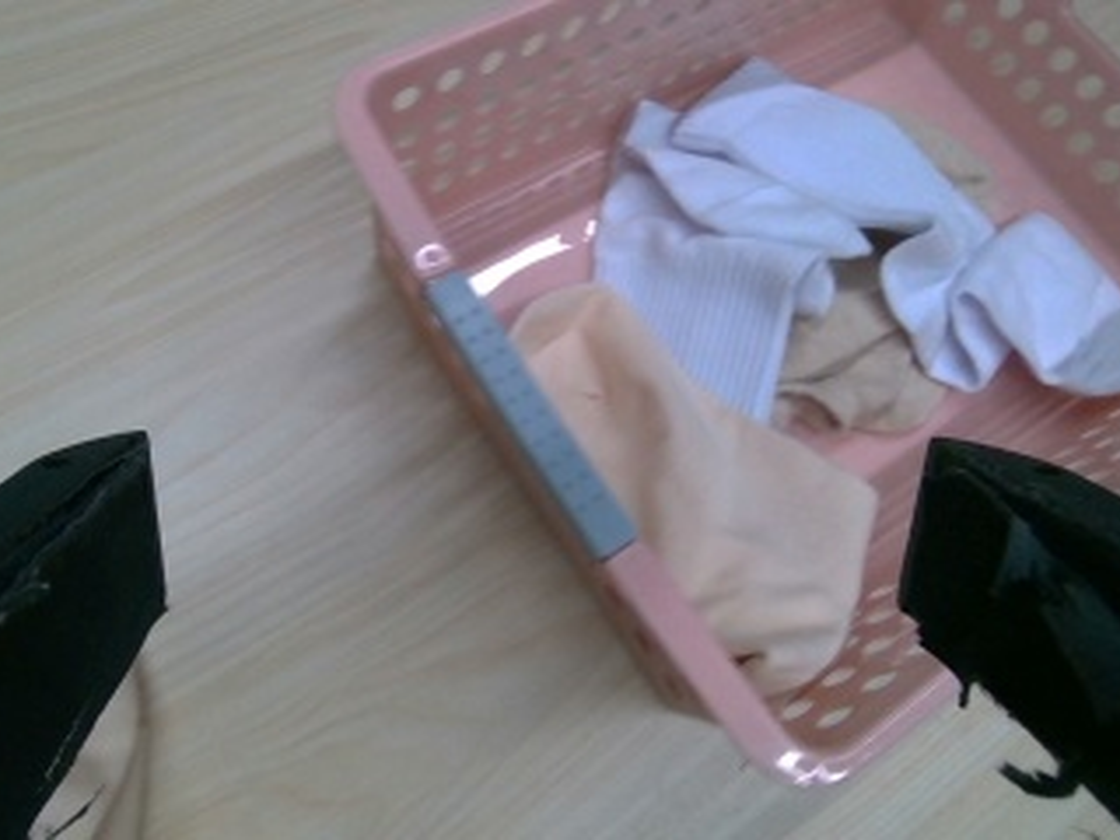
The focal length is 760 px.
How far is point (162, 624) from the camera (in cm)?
23.5
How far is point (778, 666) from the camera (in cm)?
19.4
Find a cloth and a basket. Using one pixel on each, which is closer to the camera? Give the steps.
Cloth: pixel (754, 516), depth ≈ 22.1 cm
Basket: pixel (481, 113), depth ≈ 24.7 cm
Depths: 22.1 < 24.7
Closer to the camera: cloth
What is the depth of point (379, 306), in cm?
27.6
